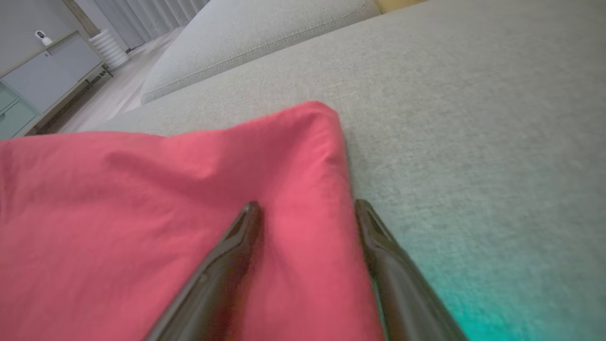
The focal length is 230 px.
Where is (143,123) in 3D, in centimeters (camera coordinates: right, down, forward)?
(-17.2, -7.1, 24.7)

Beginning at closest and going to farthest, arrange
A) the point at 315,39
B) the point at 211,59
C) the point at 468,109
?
1. the point at 468,109
2. the point at 315,39
3. the point at 211,59

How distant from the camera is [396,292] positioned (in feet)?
0.217

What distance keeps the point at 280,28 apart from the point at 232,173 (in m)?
0.438

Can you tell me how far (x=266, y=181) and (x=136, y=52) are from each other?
12.832ft

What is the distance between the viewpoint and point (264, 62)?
0.822 feet

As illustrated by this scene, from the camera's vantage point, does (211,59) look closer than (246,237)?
No

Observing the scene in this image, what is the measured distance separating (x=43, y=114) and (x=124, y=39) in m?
2.005

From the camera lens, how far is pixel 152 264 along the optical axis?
8.5cm

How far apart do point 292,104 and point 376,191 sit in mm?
95

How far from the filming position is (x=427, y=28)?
183mm

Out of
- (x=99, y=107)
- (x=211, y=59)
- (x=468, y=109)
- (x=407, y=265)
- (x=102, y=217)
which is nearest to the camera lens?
(x=407, y=265)

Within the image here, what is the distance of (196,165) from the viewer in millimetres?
101

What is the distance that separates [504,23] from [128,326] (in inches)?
10.64

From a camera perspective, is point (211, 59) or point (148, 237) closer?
point (148, 237)

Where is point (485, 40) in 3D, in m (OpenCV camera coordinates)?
(0.119, -0.097, 0.146)

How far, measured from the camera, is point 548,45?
127 mm

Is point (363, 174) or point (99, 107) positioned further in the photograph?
point (99, 107)

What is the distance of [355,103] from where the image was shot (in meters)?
0.142

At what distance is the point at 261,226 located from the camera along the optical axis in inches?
3.97

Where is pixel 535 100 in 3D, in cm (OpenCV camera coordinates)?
(11.1, -4.2, 10.6)

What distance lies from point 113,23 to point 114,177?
14.337ft

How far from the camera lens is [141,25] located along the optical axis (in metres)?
3.036
